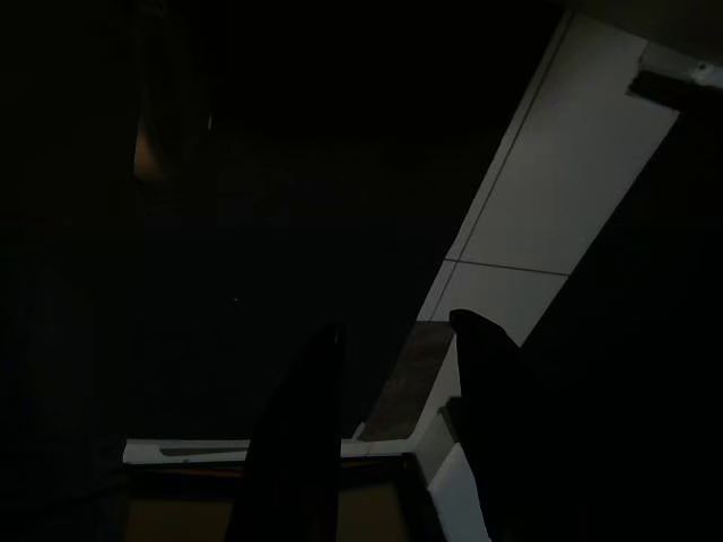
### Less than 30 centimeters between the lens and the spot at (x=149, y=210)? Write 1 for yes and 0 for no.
0

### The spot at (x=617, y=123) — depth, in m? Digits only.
0.631

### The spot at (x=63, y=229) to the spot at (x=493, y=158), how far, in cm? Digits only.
54.9

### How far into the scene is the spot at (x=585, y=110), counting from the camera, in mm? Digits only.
609

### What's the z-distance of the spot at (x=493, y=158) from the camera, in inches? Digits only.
24.2

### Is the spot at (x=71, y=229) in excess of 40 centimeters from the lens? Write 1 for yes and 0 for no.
1

